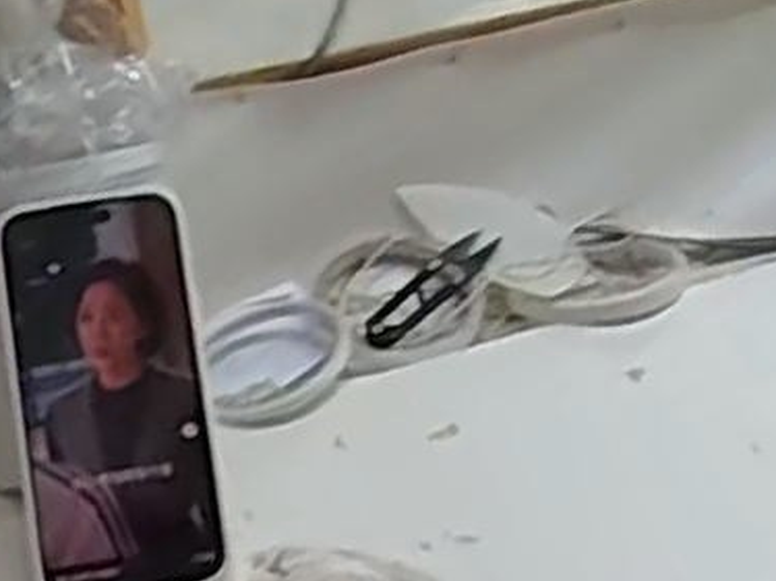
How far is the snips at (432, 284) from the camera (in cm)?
73.8
